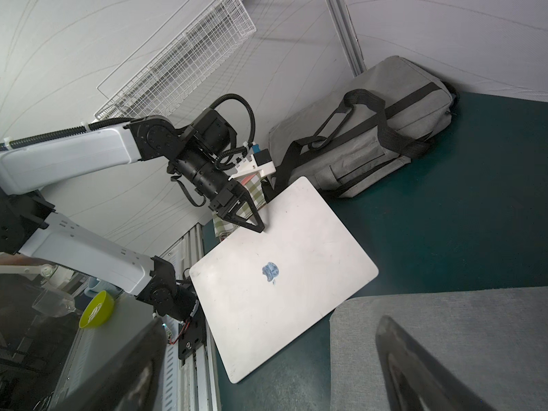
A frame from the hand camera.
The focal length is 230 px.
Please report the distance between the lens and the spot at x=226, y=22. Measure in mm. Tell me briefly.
Roughly 557mm.
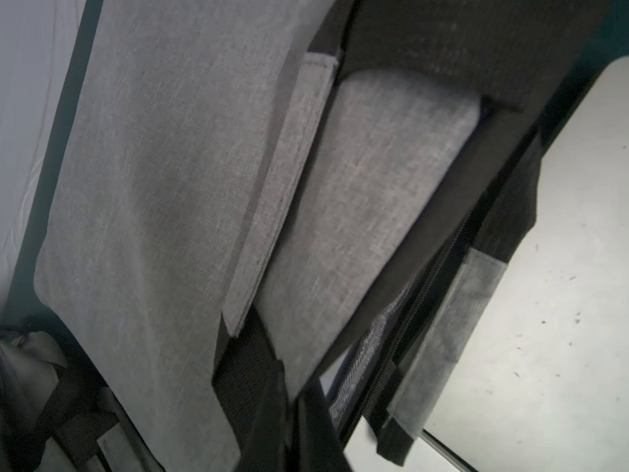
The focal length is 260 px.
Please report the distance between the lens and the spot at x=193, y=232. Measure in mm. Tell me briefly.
Roughly 137mm.
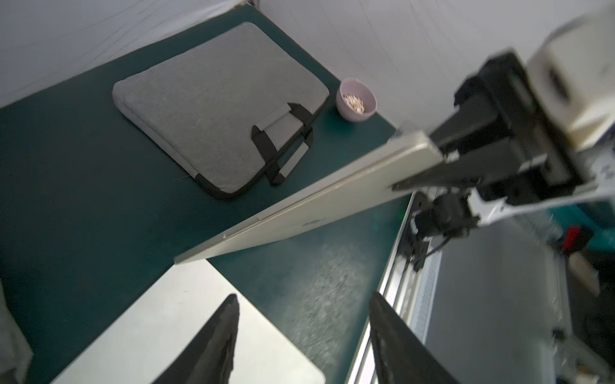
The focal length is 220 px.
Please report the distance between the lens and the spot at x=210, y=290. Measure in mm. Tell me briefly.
Roughly 345mm.
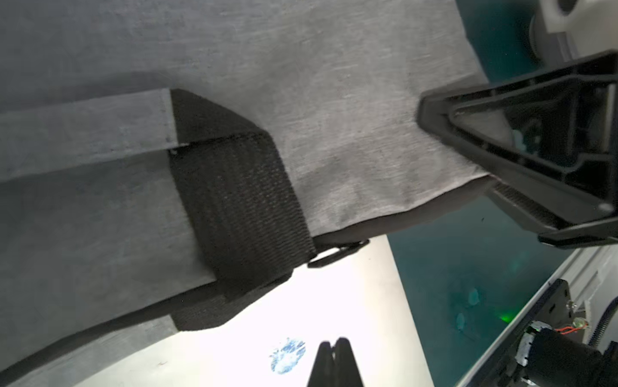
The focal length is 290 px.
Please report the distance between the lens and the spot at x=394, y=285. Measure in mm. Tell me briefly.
Roughly 234mm.
